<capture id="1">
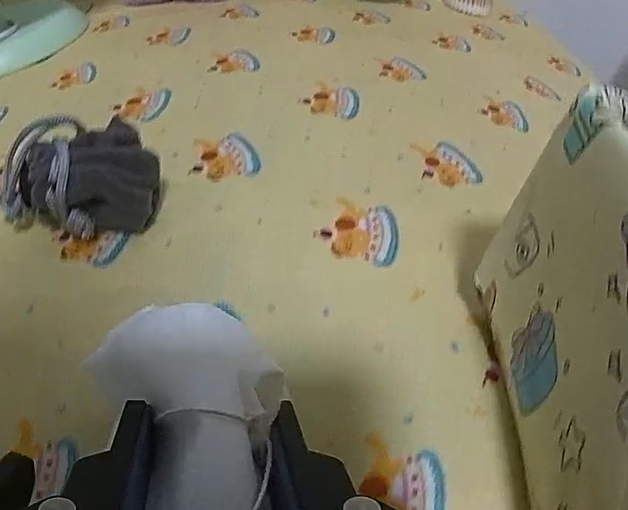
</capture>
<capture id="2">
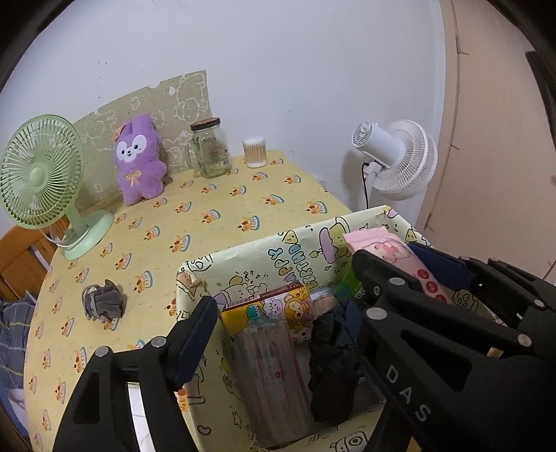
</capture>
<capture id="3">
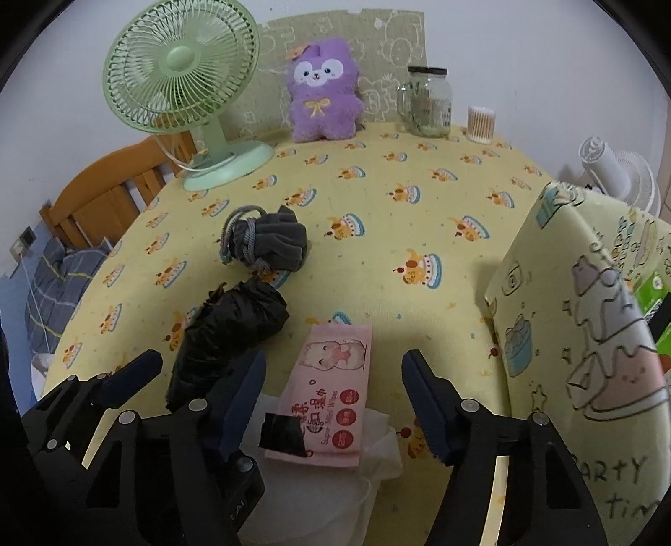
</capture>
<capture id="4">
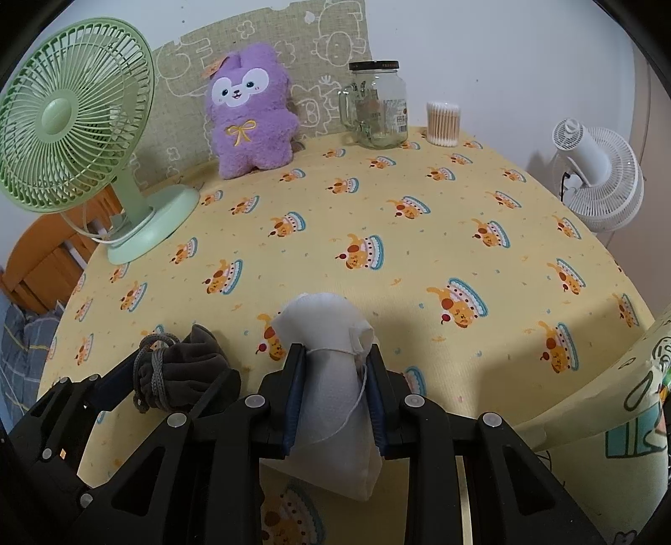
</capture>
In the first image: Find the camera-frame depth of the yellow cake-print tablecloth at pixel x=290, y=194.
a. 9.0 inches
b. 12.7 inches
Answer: a. 9.0 inches
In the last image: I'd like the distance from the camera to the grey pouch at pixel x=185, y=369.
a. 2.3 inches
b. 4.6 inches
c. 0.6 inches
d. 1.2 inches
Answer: b. 4.6 inches
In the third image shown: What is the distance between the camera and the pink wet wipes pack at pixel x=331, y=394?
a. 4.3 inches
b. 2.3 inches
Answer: a. 4.3 inches
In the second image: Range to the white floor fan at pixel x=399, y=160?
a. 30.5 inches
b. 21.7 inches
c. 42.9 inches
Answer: b. 21.7 inches
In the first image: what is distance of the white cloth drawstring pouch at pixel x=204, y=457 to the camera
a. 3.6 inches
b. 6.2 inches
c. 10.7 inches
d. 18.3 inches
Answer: a. 3.6 inches
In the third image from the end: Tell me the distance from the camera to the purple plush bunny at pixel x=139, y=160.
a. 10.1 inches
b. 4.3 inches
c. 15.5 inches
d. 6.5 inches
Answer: c. 15.5 inches
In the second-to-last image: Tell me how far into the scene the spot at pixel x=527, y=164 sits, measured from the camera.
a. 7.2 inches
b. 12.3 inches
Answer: b. 12.3 inches
